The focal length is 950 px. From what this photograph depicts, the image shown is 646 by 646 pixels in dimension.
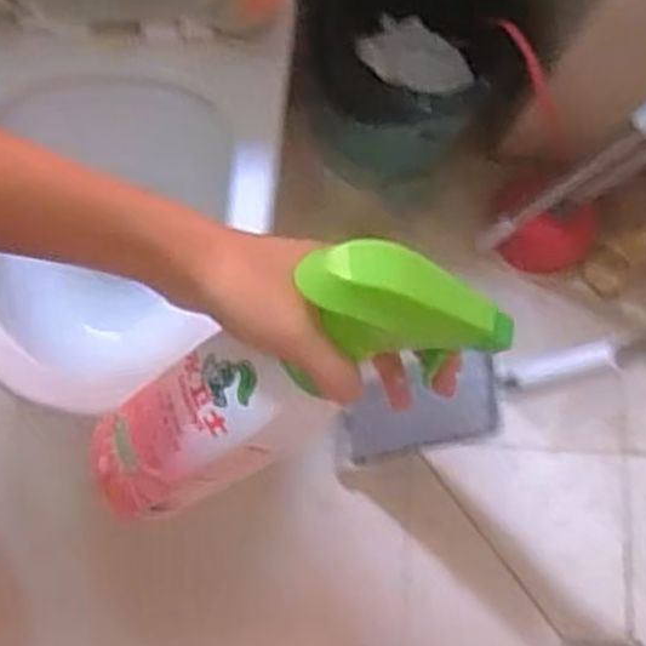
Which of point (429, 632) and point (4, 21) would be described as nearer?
point (4, 21)

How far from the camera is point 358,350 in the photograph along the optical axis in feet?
1.353

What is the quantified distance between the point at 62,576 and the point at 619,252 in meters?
0.881

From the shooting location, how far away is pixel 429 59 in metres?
1.270

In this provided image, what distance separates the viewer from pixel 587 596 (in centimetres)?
136.0

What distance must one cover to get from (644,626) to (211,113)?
891 mm

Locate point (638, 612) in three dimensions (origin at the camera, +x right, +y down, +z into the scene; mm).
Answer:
(425, 392, 1343)

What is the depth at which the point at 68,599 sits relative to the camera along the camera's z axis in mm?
1242

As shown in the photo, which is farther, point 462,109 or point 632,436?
point 632,436

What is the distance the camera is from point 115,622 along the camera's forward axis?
1.241 m

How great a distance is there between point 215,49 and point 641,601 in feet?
3.049

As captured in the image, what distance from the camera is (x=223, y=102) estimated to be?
1.090 metres

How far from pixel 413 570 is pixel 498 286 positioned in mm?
418

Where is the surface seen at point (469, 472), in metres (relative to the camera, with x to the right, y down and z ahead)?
(0.202, 0.207, 1.351)

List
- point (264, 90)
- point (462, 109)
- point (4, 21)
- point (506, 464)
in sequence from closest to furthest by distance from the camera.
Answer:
point (4, 21) < point (264, 90) < point (462, 109) < point (506, 464)

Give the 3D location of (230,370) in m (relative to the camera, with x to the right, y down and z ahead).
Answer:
(-0.043, 0.022, 0.439)

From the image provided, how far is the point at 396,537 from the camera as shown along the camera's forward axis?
1317 millimetres

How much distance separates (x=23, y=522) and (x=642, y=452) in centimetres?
85.9

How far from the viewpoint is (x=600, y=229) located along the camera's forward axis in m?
1.364

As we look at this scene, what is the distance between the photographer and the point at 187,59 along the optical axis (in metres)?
1.012

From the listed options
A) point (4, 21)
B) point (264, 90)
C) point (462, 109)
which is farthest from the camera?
point (462, 109)

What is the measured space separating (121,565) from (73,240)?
957mm

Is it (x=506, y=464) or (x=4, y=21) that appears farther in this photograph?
(x=506, y=464)
